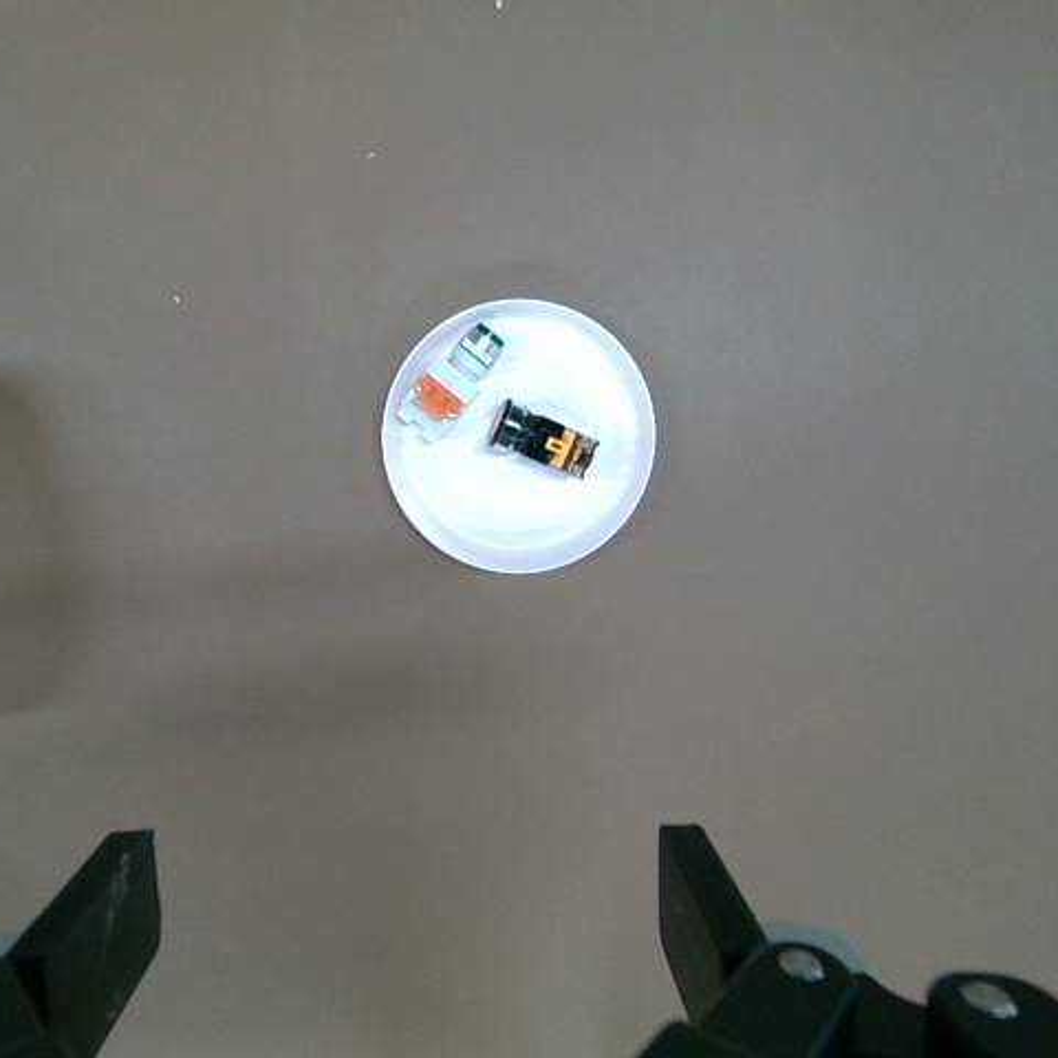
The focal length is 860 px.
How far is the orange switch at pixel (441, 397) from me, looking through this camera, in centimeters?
56.6
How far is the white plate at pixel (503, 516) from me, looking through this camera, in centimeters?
60.1
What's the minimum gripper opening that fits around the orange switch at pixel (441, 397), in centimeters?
3.6
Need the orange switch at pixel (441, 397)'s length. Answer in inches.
3.2
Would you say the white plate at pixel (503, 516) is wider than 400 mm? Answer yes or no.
no
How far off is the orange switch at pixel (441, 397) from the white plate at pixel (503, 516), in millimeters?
96
